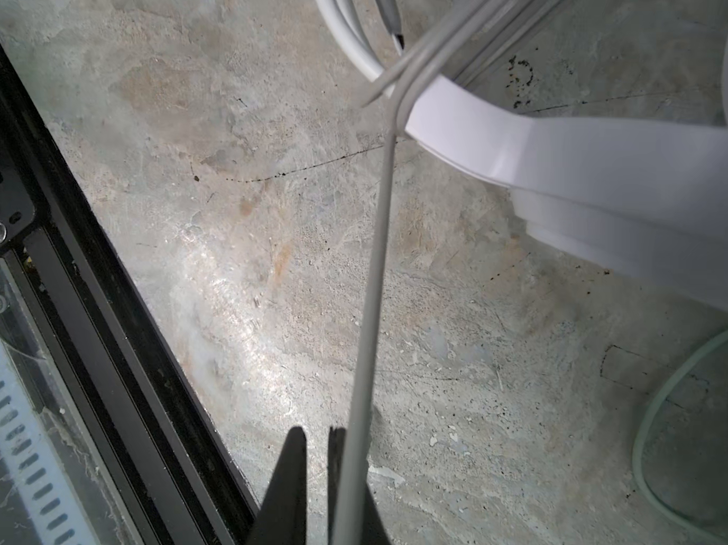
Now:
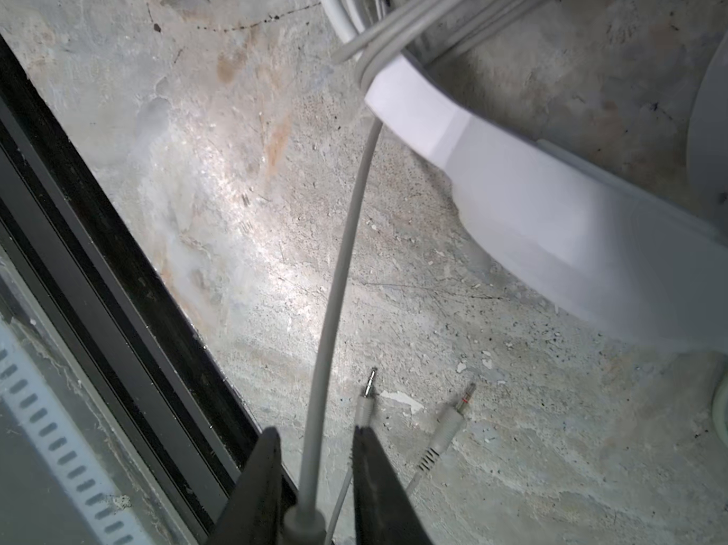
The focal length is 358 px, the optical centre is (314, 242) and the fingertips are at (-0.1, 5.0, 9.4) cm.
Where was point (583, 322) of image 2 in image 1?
[524, 397]
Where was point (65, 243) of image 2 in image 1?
[102, 339]
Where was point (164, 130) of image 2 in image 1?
[196, 249]
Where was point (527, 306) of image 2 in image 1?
[479, 385]
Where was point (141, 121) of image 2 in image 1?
[178, 242]
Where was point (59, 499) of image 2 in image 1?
out of view
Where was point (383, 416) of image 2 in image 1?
[371, 491]
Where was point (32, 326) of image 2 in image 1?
[61, 415]
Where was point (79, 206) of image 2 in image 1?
[118, 307]
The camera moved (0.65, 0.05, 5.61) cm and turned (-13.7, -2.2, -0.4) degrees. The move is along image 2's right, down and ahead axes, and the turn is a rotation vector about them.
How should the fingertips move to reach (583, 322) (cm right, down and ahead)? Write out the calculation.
In image 1: (524, 397)
Lens distortion: small
Corrected for the turn = (524, 397) rotated by (13.7, 2.2, 0.4) degrees = (526, 307)
Parallax in x = 526 - 583 = -57 px
Pixels from centre = 526 - 314 = 212 px
Depth = (focal length · move right - pixels from centre · move ahead) / parallax = (358 · 0.65 - 212 · 5.61) / (-57) = (232.7 - 1189.32) / (-57) = -956.62 / (-57) = 16.8 cm
Right of the camera ≈ 12.6 cm
Down from the camera ≈ 3.5 cm
From the fingertips = (right, down, depth) - fingertips = (12.6, 3.5, 16.8) - (-0.1, 5.0, 9.4) = (12.7, -1.5, 7.4) cm
If I closed now, would that point be between the fingertips? no
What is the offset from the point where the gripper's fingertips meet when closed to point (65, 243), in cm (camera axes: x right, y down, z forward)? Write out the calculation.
In image 1: (102, 339)
Lens distortion: small
Corrected for the turn = (102, 339) rotated by (13.7, 2.2, 0.4) degrees = (127, 249)
Parallax in x = 127 - 65 = 62 px
Pixels from centre = 127 - 314 = -187 px
Depth = (focal length · move right - pixels from centre · move ahead) / parallax = (358 · 0.65 - (-187) · 5.61) / 62 = (232.7 - (-1049.07)) / 62 = 1281.77 / 62 = 20.7 cm
Right of the camera = (x - centre x) · depth / focal length = (65 - 314) · 20.7 / 358 = -14.4 cm
Down from the camera = (y - centre y) · depth / focal length = (243 - 242) · 20.7 / 358 = 0.1 cm
From the fingertips = (right, down, depth) - fingertips = (-14.4, 0.1, 20.7) - (-0.1, 5.0, 9.4) = (-14.3, -4.9, 11.3) cm
If I closed now, would that point be between the fingertips? no
